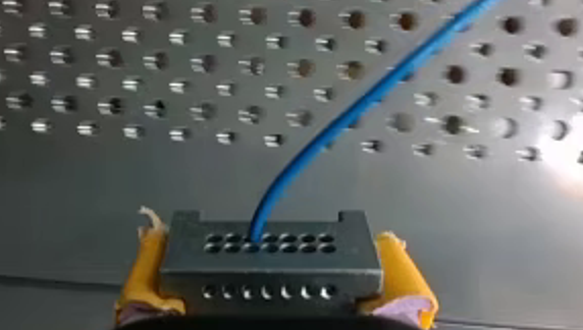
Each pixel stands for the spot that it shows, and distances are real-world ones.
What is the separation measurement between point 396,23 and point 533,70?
56 millimetres

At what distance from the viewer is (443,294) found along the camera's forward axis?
0.256 metres

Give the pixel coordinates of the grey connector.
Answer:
(272, 261)

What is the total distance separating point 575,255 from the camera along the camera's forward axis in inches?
9.88

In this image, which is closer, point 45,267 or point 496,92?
point 496,92

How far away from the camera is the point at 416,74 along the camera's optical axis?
0.247 meters

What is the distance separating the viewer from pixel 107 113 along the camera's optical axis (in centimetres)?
25.6

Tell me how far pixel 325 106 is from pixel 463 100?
0.055 metres

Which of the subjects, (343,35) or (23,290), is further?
(23,290)

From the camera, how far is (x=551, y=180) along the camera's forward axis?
0.248 m

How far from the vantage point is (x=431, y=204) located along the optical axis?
25.2 centimetres

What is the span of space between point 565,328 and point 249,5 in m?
0.183

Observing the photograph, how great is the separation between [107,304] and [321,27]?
150 mm

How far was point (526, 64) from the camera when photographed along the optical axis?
0.244 meters

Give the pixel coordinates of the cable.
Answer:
(398, 72)

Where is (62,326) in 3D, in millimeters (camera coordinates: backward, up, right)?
(-269, -72, -102)

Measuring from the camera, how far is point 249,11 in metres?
0.248

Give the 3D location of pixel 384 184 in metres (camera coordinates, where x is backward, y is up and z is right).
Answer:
(-0.253, -0.008, 0.038)
